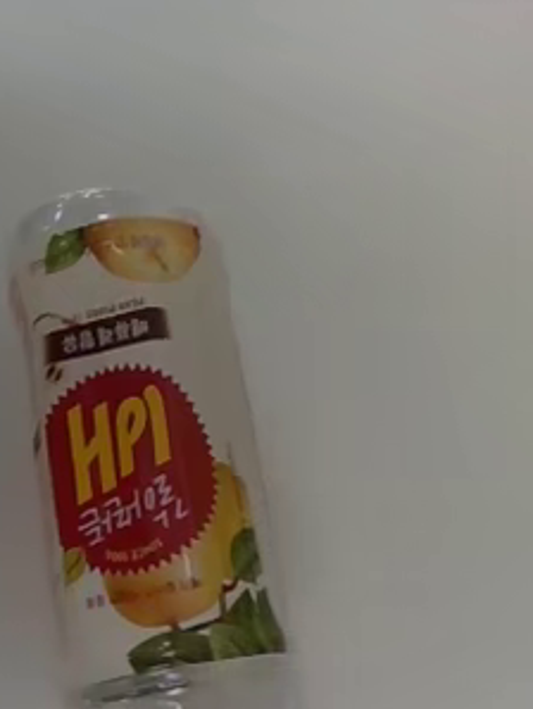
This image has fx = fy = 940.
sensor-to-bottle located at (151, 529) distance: 246mm.
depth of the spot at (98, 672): 232mm.
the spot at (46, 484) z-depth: 265mm.
